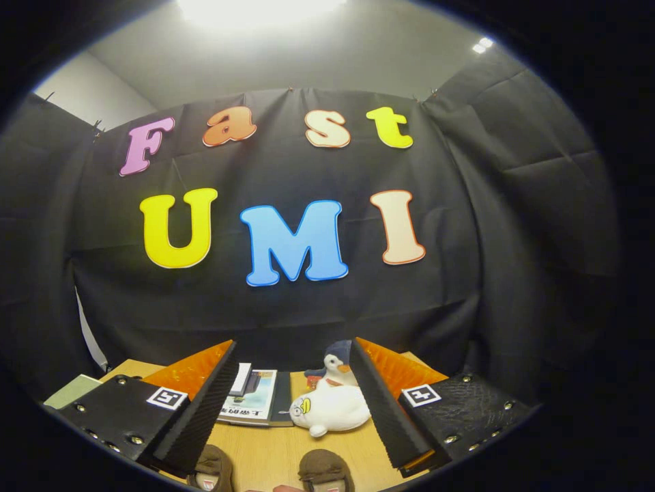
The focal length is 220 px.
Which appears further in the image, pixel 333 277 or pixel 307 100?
pixel 307 100

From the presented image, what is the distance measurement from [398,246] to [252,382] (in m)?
0.692

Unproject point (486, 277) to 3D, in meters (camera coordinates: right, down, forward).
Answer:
(0.644, 0.132, 0.721)

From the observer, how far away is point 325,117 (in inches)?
33.42

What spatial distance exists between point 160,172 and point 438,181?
117.6 cm

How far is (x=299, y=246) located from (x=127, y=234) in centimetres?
72.9

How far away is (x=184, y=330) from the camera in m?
0.654

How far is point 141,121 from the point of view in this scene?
706mm

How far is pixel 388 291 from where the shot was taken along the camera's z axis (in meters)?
0.765

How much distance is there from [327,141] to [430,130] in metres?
0.552

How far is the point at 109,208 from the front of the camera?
0.633 meters

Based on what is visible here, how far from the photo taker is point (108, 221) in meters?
0.627

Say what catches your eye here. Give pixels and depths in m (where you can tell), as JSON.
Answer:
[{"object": "white plush toy", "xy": [331, 408], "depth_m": 0.343}, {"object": "book", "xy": [252, 403], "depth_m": 0.374}, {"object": "penguin plush", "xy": [338, 365], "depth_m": 0.444}, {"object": "wooden table", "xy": [269, 451]}]

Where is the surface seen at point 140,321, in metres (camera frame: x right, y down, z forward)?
(-0.737, 0.345, 0.612)

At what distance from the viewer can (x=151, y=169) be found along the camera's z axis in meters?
0.696

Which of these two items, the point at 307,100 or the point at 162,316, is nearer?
the point at 162,316

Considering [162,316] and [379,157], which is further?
[379,157]

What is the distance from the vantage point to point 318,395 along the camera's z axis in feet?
1.252
